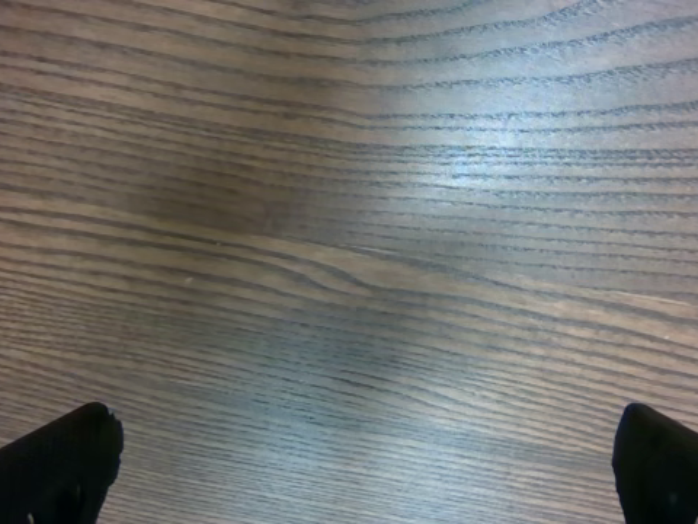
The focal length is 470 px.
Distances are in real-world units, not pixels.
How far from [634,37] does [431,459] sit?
0.18 meters

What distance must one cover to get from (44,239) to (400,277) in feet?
0.48

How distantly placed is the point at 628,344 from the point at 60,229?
0.773ft

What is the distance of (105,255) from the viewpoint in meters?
0.19

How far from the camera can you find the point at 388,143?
0.18 m

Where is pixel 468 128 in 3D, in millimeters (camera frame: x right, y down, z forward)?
(44, -49, 172)

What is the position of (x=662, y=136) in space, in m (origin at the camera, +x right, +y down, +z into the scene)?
(0.114, -0.046, 0.168)

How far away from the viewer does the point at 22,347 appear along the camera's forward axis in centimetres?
20.7

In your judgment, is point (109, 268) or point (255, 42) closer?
point (255, 42)

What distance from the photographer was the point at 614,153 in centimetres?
17.1

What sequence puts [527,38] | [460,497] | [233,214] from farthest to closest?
1. [460,497]
2. [233,214]
3. [527,38]

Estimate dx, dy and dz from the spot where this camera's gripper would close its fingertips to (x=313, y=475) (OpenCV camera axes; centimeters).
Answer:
(-1.7, 6.3, 11.9)

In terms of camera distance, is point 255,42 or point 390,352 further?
point 390,352

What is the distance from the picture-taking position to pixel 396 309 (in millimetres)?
191

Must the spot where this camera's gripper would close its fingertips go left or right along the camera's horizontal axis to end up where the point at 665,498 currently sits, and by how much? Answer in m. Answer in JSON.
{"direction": "right", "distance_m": 0.050}

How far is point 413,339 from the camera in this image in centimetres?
19.4

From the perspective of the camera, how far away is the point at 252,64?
17.2cm

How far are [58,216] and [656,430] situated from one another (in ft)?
0.68

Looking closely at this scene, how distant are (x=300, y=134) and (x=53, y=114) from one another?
3.75 inches

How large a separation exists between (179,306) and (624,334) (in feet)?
0.60

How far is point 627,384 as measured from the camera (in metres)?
0.19

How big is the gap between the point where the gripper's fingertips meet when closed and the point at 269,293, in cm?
10.6

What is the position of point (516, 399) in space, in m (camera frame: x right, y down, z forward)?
(0.071, 0.058, 0.198)

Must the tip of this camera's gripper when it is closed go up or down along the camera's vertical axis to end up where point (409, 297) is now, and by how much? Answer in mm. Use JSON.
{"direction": "up", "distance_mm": 20}

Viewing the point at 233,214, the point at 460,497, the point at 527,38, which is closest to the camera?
the point at 527,38

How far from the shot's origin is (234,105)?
17.6cm
